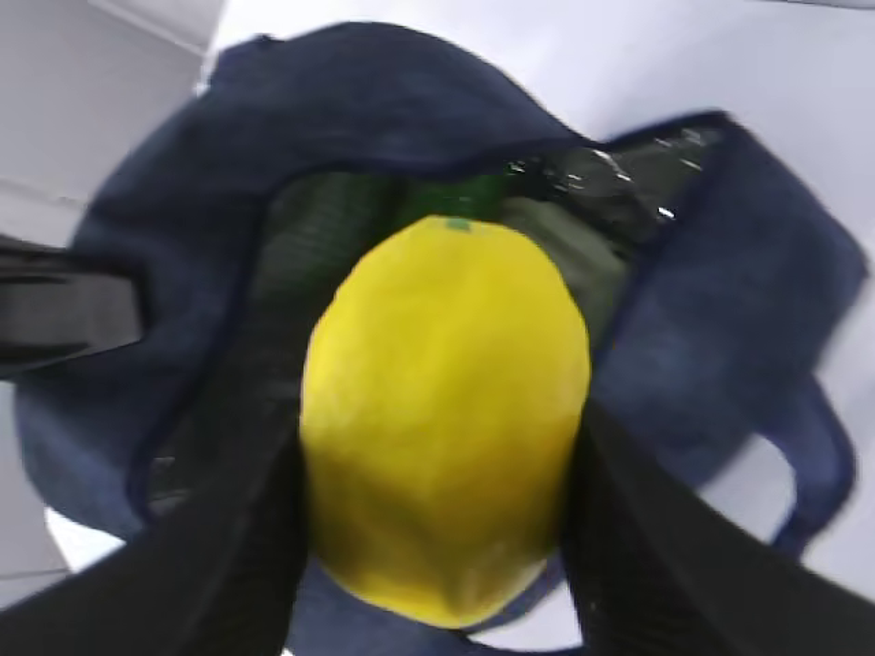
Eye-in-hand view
The distance from the fingertips to the lemon at pixel [446, 412] is 3.1 centimetres.
